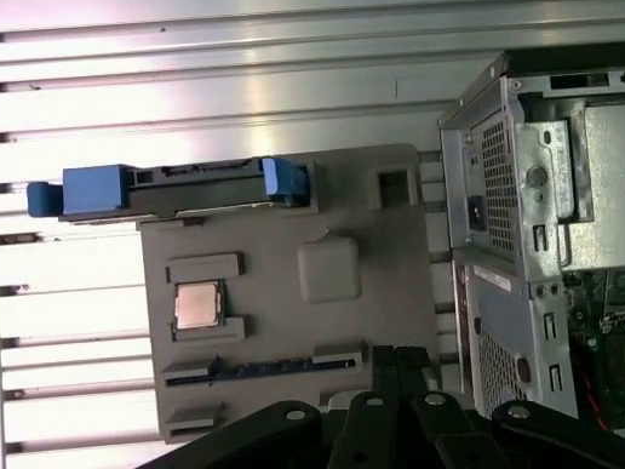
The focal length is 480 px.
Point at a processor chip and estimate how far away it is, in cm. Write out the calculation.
Location: (200, 306)
Edges: (175, 307), (221, 303)
Span in the image = √((221 - 175)² + (307 - 303)²) = 46 px
Real span ≈ 3.4 cm
Depth = focal length · real span / span in the image = 480 · 3.4 / 46 = 35.5 cm
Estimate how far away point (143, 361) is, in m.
0.37
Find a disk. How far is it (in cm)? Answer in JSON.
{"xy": [181, 192], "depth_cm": 22.2}
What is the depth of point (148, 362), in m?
0.37
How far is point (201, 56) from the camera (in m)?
0.38
